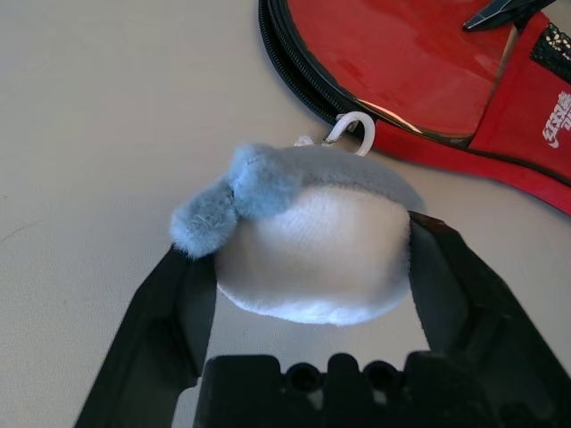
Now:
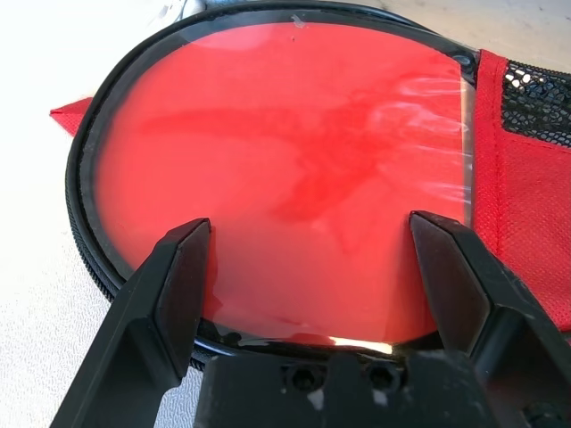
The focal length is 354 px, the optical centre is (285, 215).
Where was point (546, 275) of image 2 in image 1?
[519, 144]
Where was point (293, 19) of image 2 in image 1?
out of view
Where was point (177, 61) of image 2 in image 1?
out of view
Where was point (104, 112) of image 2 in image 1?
out of view
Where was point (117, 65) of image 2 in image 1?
out of view
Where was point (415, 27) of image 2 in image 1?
out of view
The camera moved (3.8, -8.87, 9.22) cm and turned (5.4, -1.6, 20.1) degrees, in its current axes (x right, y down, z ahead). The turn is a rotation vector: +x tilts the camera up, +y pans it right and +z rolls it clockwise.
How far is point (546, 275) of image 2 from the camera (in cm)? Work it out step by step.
In image 1: (519, 144)
Lens distortion: small
Without the rotation = (519, 144) rotated by (-5.4, 1.6, -20.1) degrees = (494, 100)
Shift in y = 100 − 275 = -175 px
Pixels from centre = 100 − 215 = -115 px
Depth = (focal length × move down − pixels from centre × move ahead) ÷ shift = (354 × (-8.87) − (-115) × 9.22) ÷ (-175) = (-3139.98 − (-1060.3)) ÷ (-175) = -2079.68 ÷ (-175) = 11.9 cm
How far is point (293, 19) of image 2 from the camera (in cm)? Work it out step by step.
In image 1: out of view, so can't triangulate
Depth by eye ≈ 17.4 cm
